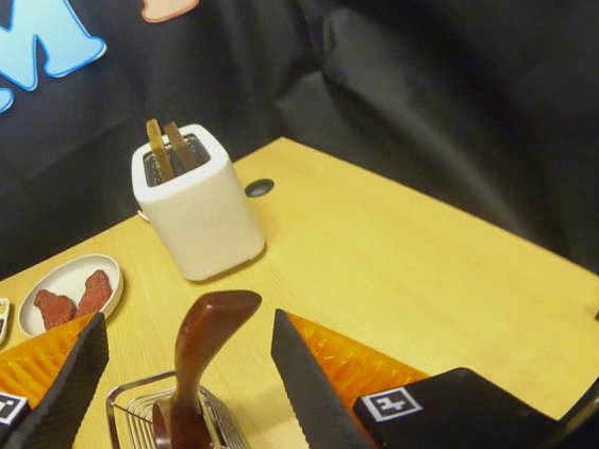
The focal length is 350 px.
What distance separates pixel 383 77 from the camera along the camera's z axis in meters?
0.703

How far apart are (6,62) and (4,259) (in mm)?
546

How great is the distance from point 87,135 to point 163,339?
0.558 metres

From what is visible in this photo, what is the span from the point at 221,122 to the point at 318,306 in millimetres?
641

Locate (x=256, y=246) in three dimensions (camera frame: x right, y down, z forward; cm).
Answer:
(-5.4, 3.2, 44.0)

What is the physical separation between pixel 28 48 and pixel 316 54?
0.713 m

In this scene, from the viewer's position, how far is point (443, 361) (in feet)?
0.895

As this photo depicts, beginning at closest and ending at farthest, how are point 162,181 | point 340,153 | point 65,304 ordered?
point 162,181
point 65,304
point 340,153

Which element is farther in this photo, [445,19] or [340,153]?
[340,153]

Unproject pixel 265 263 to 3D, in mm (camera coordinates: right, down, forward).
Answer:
(-42, 57, 443)

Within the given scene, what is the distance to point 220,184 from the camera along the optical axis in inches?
14.45

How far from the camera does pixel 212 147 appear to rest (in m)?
0.395

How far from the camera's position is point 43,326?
1.309 ft

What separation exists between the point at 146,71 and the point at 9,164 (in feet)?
1.339

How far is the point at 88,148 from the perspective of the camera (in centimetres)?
64.0

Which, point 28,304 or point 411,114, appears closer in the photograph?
point 28,304

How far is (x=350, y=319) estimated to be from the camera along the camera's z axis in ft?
1.122

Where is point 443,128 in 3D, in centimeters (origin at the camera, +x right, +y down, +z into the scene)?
(33.0, -21.5, 68.1)

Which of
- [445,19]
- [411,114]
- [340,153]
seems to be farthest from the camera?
[340,153]

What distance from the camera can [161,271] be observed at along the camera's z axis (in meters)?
0.478

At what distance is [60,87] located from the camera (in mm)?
545

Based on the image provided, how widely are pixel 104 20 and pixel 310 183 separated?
0.609 metres

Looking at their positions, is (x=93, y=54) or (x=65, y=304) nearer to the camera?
(x=65, y=304)
